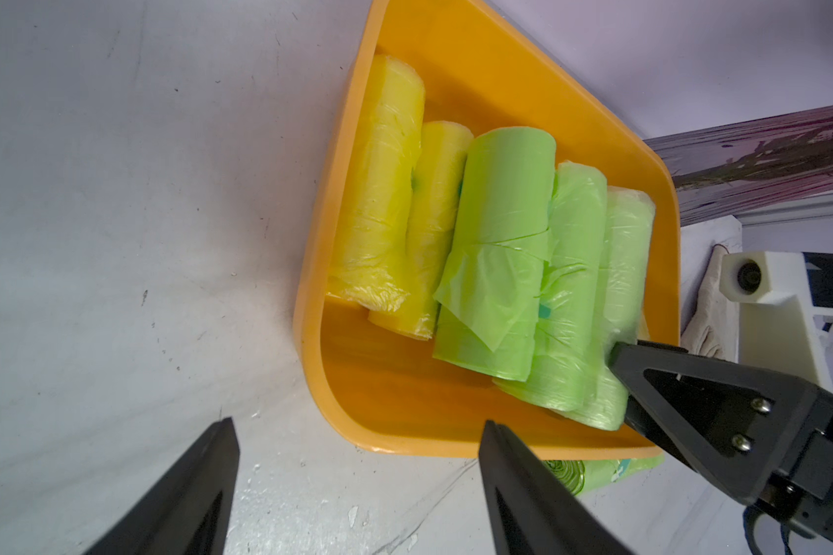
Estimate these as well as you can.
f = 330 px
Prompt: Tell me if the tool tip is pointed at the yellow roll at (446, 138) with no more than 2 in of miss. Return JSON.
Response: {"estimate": false}

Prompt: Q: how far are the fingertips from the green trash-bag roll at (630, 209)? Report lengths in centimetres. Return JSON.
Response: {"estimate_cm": 22.4}

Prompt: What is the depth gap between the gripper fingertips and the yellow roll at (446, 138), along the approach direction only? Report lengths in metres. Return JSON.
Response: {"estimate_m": 0.159}

